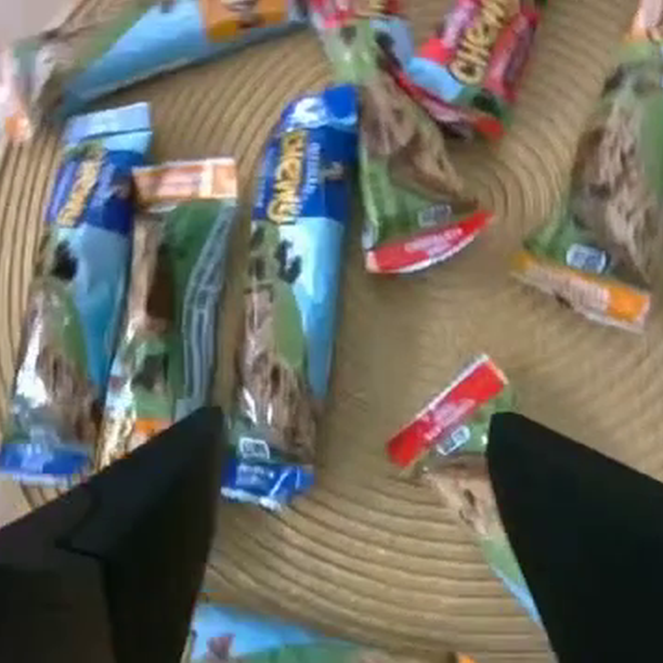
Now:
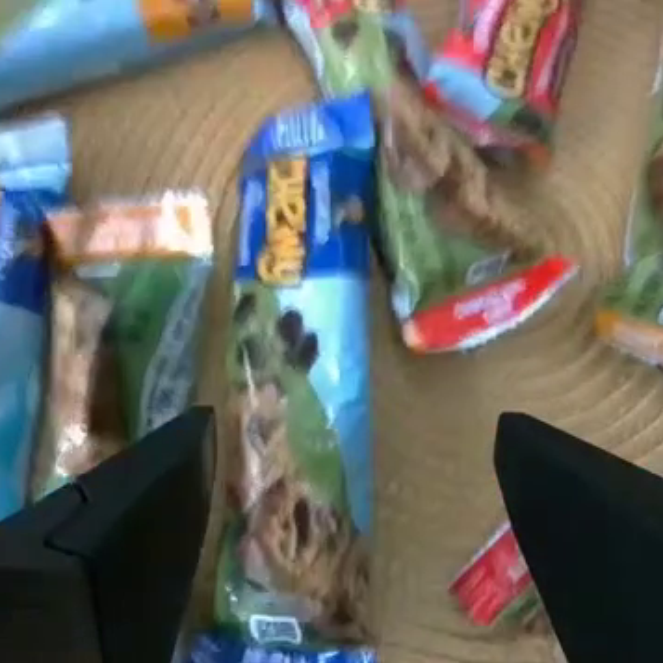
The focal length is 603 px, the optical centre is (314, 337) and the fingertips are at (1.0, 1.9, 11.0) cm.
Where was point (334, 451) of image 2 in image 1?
[302, 336]
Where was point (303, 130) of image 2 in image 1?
[309, 110]
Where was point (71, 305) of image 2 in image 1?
[143, 231]
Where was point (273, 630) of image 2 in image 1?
[252, 448]
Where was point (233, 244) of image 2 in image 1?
[253, 192]
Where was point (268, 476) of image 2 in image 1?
[257, 349]
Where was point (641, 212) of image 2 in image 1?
[565, 175]
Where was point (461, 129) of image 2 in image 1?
[430, 108]
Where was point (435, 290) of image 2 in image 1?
[390, 231]
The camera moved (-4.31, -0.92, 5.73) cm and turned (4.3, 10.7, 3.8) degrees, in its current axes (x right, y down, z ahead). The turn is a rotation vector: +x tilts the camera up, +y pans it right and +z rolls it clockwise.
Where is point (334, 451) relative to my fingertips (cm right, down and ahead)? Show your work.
Match in image 1: (302, 336)
Lens distortion: small
With the camera's turn undone = (302, 336) rotated by (-4.3, -10.7, -3.8) degrees = (189, 387)
Shift in x = 189 - 334 = -145 px
Pixels from centre = 189 - 314 = -125 px
Depth = (focal length × move right - pixels from centre × move ahead) / shift = (603 × (-4.31) - (-125) × 5.73) / (-145) = (-2598.93 - (-716.25)) / (-145) = -1882.68 / (-145) = 13.0 cm
Right of the camera = (x - centre x) × depth / focal length = (334 - 314) × 13.0 / 603 = 0.4 cm
Down from the camera = (y - centre y) × depth / focal length = (451 - 337) × 13.0 / 603 = 2.5 cm
Offset = (right, down, depth) - fingertips = (0.4, 2.5, 13.0) - (1.0, 1.9, 11.0) = (-0.6, 0.6, 2.0) cm
Between the fingers? no
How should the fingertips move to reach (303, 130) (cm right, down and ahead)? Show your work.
Match in image 1: (309, 110)
Lens distortion: small
With the camera's turn undone = (309, 110) rotated by (-4.3, -10.7, -3.8) degrees = (183, 161)
Shift in x = 183 - 303 = -120 px
Pixels from centre = 183 - 314 = -131 px
Depth = (focal length × move right - pixels from centre × move ahead) / shift = (603 × (-4.31) - (-131) × 5.73) / (-120) = (-2598.93 - (-750.63)) / (-120) = -1848.3 / (-120) = 15.4 cm
Right of the camera = (x - centre x) × depth / focal length = (303 - 314) × 15.4 / 603 = -0.3 cm
Down from the camera = (y - centre y) × depth / focal length = (130 - 337) × 15.4 / 603 = -5.3 cm
Offset = (right, down, depth) - fingertips = (-0.3, -5.3, 15.4) - (1.0, 1.9, 11.0) = (-1.3, -7.2, 4.4) cm
Between the fingers? no
